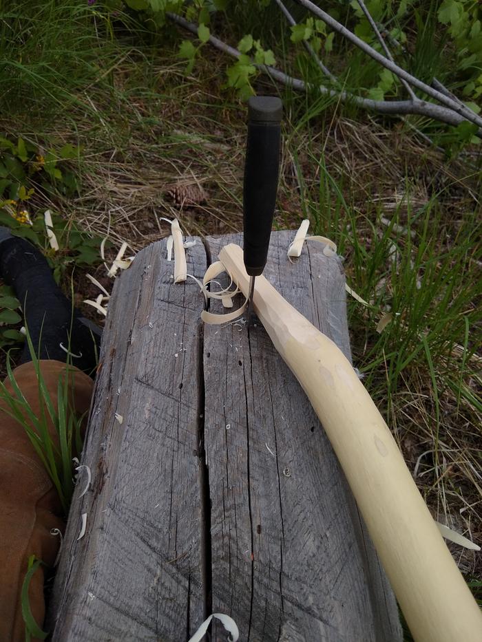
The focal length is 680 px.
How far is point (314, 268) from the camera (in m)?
0.547
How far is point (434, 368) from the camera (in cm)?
64.4
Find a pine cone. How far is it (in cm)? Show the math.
Location: (186, 194)
Opposite edges: (166, 192), (206, 197)
Span in the image = √((206 - 166)² + (197 - 192)²) = 40 px
True span ≈ 5.2 cm
Distance from the camera = focal length × true span / span in the image = 680 × 5.2 / 40 = 88.4 cm
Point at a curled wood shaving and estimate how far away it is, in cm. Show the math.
Location: (220, 295)
Opposite edges: (215, 262), (225, 323)
Span in the image = √((225 - 215)² + (323 - 262)²) = 62 px
True span ≈ 4.5 cm
Distance from the camera = focal length × true span / span in the image = 680 × 4.5 / 62 = 49.4 cm
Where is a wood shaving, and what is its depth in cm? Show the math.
Location: (178, 253)
Opposite edges: (175, 219), (181, 281)
Span in the image = √((181 - 175)² + (281 - 219)²) = 62 px
True span ≈ 4.9 cm
Distance from the camera = focal length × true span / span in the image = 680 × 4.9 / 62 = 53.7 cm
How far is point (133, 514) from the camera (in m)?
0.398
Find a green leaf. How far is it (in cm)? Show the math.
Location: (26, 603)
Opposite edges: (29, 557), (34, 636)
Span in the image = √((34 - 29)² + (636 - 557)²) = 79 px
True span ≈ 4.4 cm
Distance from the camera = focal length × true span / span in the image = 680 × 4.4 / 79 = 37.9 cm
